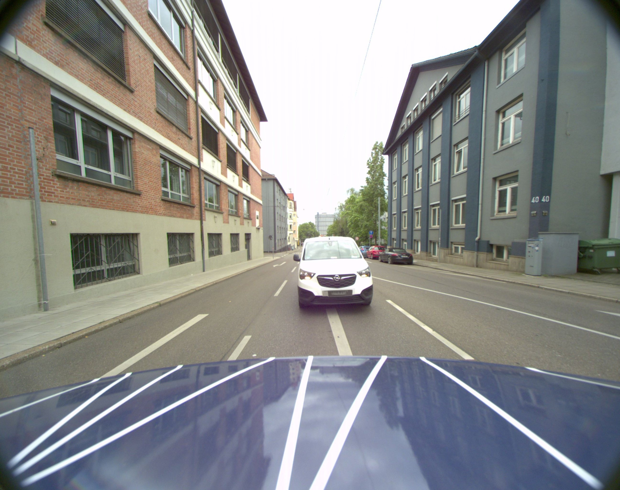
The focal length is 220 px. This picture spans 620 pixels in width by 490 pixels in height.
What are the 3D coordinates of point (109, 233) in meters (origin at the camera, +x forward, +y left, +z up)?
(6.98, 6.46, 0.46)

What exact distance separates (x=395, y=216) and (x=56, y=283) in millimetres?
28465

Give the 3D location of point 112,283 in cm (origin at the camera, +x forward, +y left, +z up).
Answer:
(723, 659, -121)

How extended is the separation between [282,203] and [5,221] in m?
44.6

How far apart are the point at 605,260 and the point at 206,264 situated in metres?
18.8

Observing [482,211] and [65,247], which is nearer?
[65,247]

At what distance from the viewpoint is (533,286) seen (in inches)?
332

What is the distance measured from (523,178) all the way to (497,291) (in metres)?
6.94

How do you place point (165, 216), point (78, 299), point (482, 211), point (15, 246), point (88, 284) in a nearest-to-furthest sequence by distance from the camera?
point (15, 246), point (78, 299), point (88, 284), point (165, 216), point (482, 211)

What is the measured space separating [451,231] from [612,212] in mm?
7368

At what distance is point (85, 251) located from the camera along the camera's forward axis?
643 cm

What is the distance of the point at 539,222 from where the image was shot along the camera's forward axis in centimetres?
992

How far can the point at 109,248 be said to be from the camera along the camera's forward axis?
7.36 meters

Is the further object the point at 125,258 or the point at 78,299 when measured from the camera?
the point at 125,258

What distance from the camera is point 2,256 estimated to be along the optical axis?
4.56m

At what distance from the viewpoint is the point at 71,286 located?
593 centimetres

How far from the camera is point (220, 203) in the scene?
51.8ft

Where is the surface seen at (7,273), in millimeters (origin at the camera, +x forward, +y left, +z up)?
(4638, 6464, -555)

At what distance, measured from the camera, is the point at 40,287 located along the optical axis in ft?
16.5

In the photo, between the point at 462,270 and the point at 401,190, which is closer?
the point at 462,270

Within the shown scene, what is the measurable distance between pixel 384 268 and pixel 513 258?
6.56 metres

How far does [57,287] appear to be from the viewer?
5.54 meters

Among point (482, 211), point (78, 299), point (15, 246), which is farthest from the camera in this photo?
point (482, 211)
